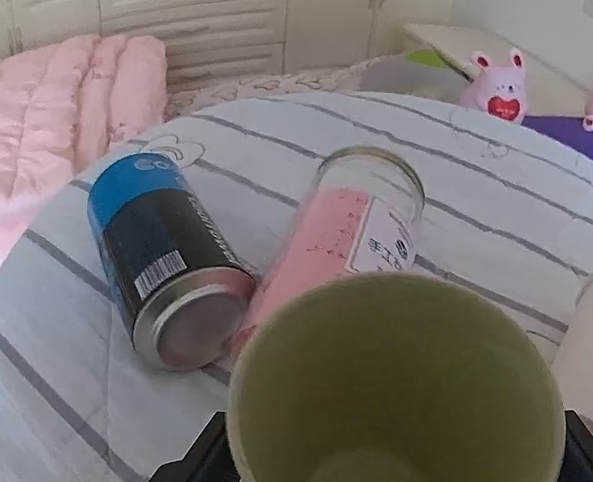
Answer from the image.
Q1. For this image, determine the depth of pixel (514, 416).
[A] 5.5 centimetres [B] 10.1 centimetres
A1. B

Q2. What's the distance to pixel (77, 47) from the camera position?
[A] 118.6 centimetres [B] 14.6 centimetres [C] 59.0 centimetres [D] 29.3 centimetres
A2. A

Q3. Say whether pixel (544, 279) sits closer to the lens than pixel (101, 56) does.
[A] Yes [B] No
A3. A

Q4. Can you measure pixel (77, 47) to pixel (63, 113)?
[A] 378.2 centimetres [B] 48.9 centimetres [C] 96.8 centimetres [D] 191.3 centimetres
A4. B

Q5. I need to know: is pixel (63, 113) over 56 centimetres from the camera?
[A] No [B] Yes
A5. B

